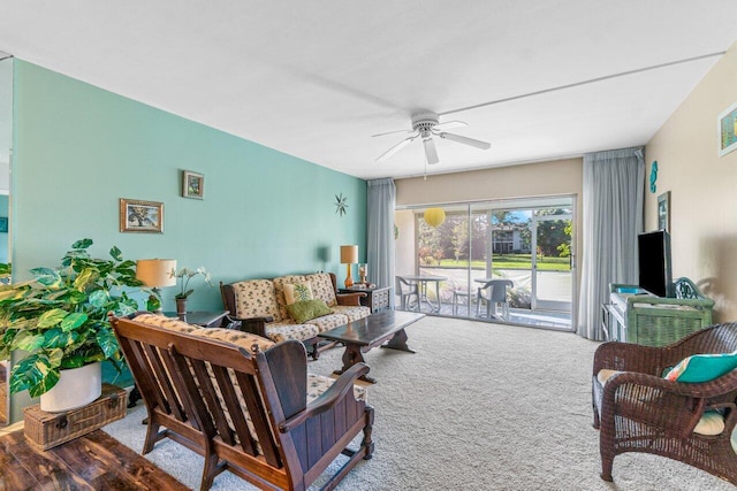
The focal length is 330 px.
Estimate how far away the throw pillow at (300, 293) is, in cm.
404.7
